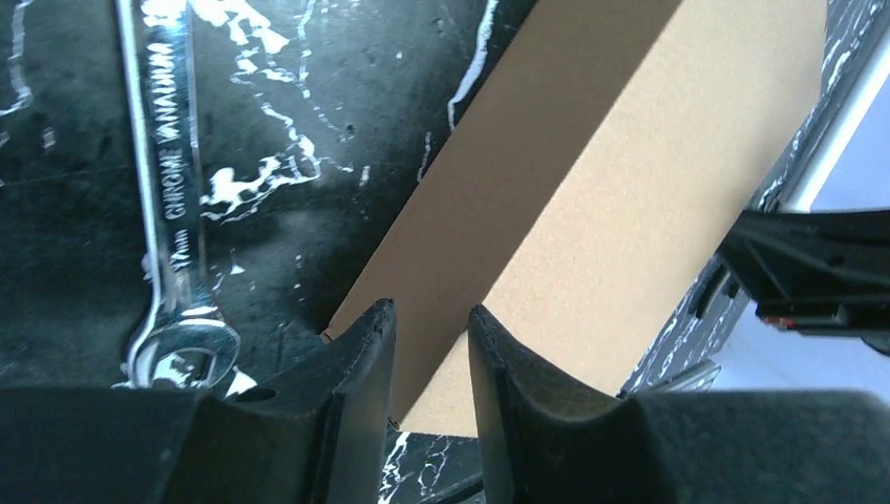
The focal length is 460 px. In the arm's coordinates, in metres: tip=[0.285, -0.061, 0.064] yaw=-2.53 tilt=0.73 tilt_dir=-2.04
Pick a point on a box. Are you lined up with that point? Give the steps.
Box: pixel (640, 105)
Spot straight below the gripper: (353, 247)
Offset right in the image: about 0.080 m
Offset up in the image: about 0.057 m
Image right, in the arm's axes = (cos(yaw), sin(yaw)) = (cos(-2.53), sin(-2.53)) = (-0.819, -0.574)
Image up, in the arm's axes = (-sin(yaw), cos(yaw)) = (0.574, -0.819)
Move = offset right * image right + offset up * image up = 0.080 * (-0.819, -0.574) + 0.057 * (0.574, -0.819) = (-0.033, -0.093) m
Target = tip + move = (0.285, -0.061) + (-0.033, -0.093) = (0.252, -0.154) m
Distance to move = sqrt((-0.033)^2 + (-0.093)^2) = 0.099 m
Lined up (within 0.02 m)? 0.099 >= 0.02, so no
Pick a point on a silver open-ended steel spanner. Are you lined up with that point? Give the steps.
Silver open-ended steel spanner: pixel (184, 326)
Spot straight below the gripper: (353, 247)
Offset right in the image: about -0.066 m
Offset up in the image: about -0.005 m
Image right, in the arm's axes = (cos(yaw), sin(yaw)) = (cos(-2.53), sin(-2.53)) = (-0.819, -0.574)
Image up, in the arm's axes = (-sin(yaw), cos(yaw)) = (0.574, -0.819)
Move = offset right * image right + offset up * image up = -0.066 * (-0.819, -0.574) + (-0.005) * (0.574, -0.819) = (0.051, 0.042) m
Target = tip + move = (0.285, -0.061) + (0.051, 0.042) = (0.336, -0.019) m
Distance to move = sqrt(0.051^2 + 0.042^2) = 0.066 m
Lined up (within 0.02 m)? 0.066 >= 0.02, so no
